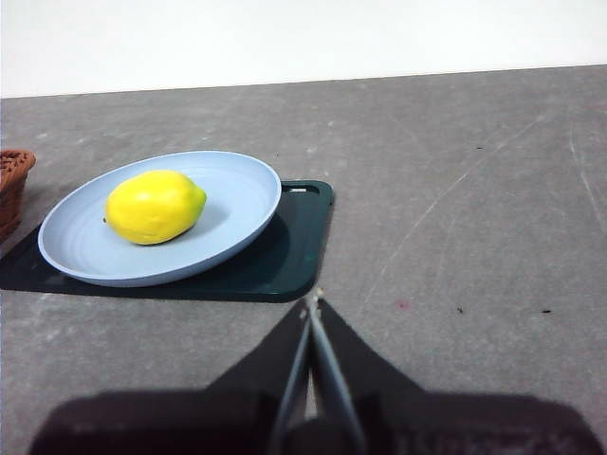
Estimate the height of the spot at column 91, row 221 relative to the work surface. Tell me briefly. It's 0.016 metres up.
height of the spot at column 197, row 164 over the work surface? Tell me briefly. Its height is 0.025 metres.
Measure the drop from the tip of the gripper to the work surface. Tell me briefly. The drop is 0.117 metres.
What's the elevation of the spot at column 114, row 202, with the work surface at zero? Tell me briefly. Its height is 0.051 metres.
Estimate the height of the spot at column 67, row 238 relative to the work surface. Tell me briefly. It's 0.018 metres up.
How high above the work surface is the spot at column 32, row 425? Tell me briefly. It's 0.000 metres up.
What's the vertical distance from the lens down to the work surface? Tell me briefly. The camera is at 0.211 metres.
